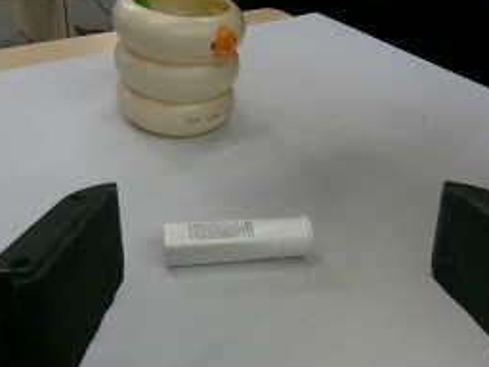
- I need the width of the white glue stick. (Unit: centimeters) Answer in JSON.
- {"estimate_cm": 2.4}
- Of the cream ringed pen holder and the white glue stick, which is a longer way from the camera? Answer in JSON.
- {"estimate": "cream ringed pen holder"}
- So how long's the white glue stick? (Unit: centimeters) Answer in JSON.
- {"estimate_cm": 8.7}
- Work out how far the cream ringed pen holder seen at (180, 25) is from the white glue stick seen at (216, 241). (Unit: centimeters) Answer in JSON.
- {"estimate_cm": 15.3}
